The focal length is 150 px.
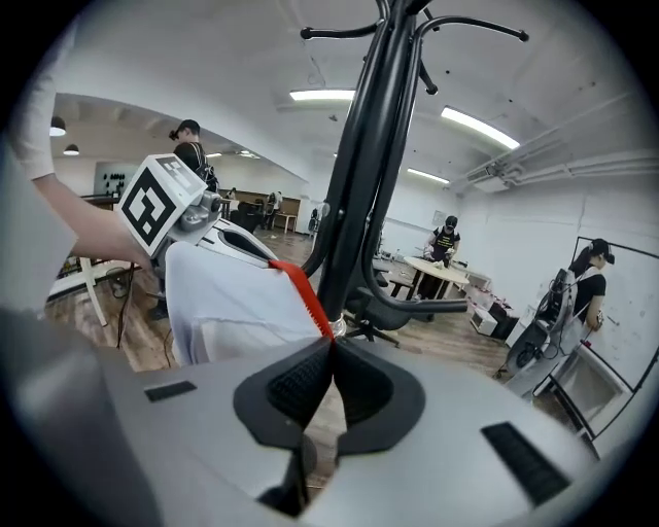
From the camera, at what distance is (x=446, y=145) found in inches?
103.04

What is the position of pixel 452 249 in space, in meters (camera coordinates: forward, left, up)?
(2.241, -1.949, 0.227)

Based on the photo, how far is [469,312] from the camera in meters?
2.473

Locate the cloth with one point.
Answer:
[232, 299]

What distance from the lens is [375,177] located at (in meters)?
0.117

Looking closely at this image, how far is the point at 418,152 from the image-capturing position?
3.412 m

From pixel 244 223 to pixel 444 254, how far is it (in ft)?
10.565

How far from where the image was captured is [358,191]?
121 mm

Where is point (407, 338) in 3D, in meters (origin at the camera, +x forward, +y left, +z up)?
(1.602, -0.826, -0.857)

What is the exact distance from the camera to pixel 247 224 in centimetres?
209.7

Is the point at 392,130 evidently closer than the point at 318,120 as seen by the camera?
Yes

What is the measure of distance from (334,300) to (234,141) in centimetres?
377.0

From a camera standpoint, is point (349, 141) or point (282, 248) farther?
point (282, 248)

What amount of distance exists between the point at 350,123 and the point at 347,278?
0.138 metres

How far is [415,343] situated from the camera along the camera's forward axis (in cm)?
152.8

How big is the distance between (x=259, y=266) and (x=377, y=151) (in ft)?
0.531

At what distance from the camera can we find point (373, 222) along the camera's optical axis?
12.9 centimetres

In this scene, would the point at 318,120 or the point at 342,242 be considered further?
the point at 318,120
